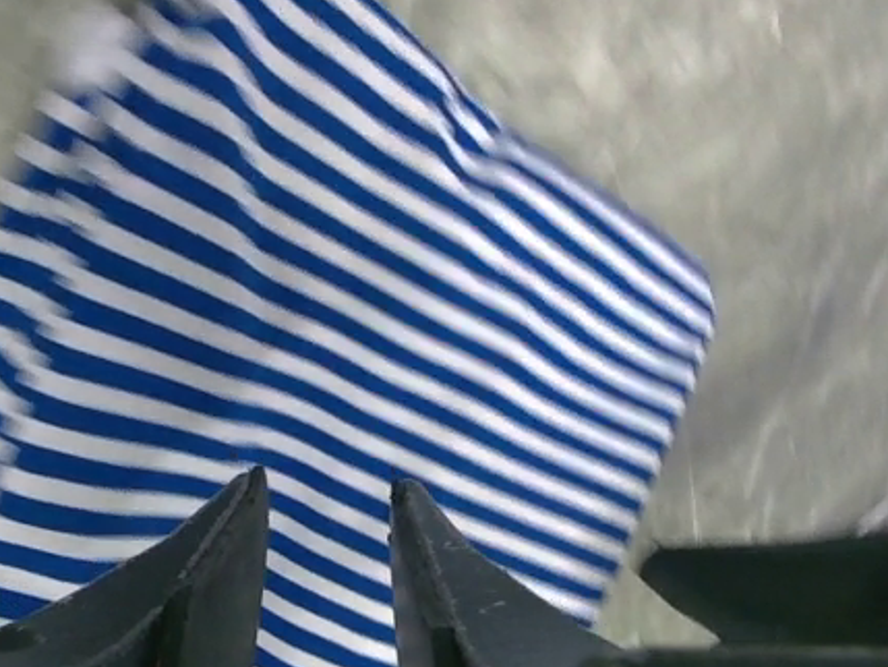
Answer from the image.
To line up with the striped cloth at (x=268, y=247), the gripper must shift left.
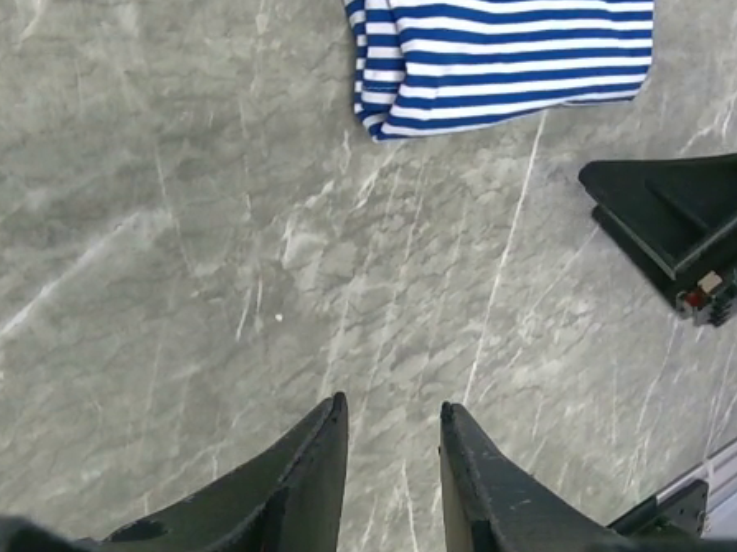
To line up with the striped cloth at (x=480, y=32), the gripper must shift right.
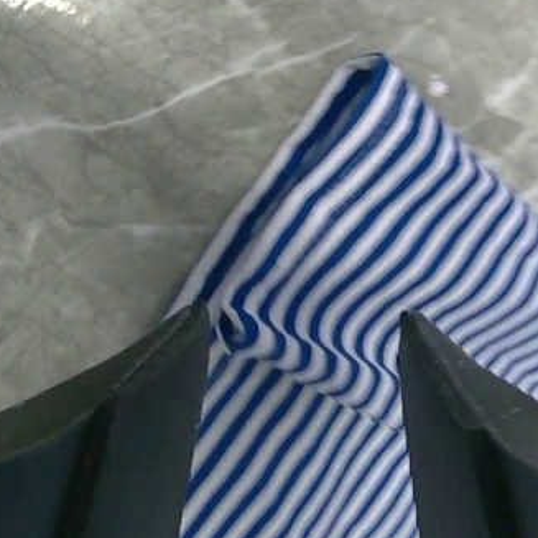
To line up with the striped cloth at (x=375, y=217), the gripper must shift right.
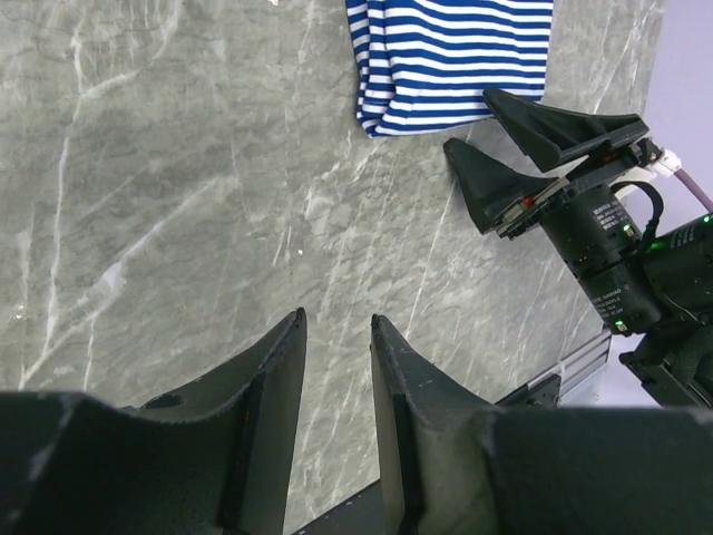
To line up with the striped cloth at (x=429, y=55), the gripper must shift right.
